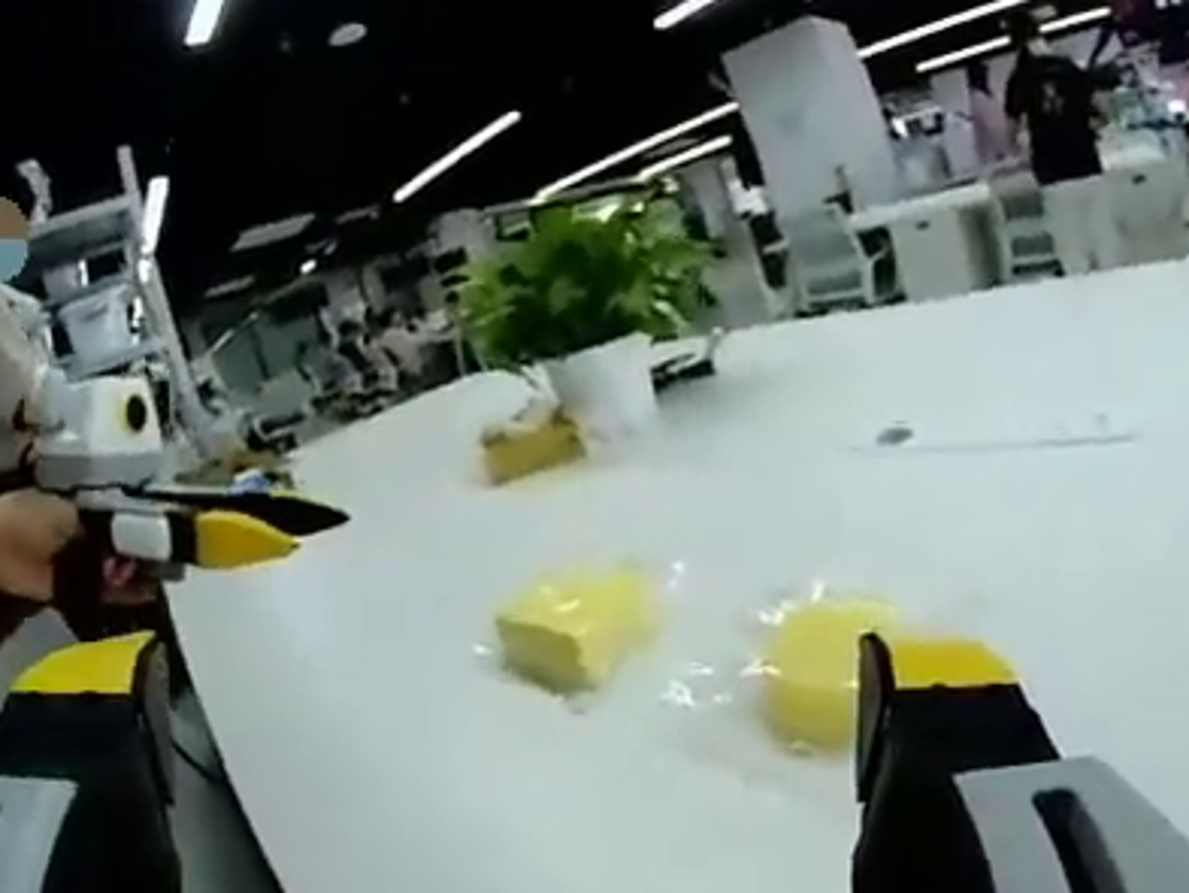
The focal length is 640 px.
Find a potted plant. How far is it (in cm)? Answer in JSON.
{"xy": [573, 301], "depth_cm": 81.1}
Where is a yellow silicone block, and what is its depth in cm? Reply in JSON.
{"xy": [573, 625], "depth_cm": 36.8}
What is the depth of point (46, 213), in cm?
215.5
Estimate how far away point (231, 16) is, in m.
2.792
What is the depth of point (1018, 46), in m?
1.792
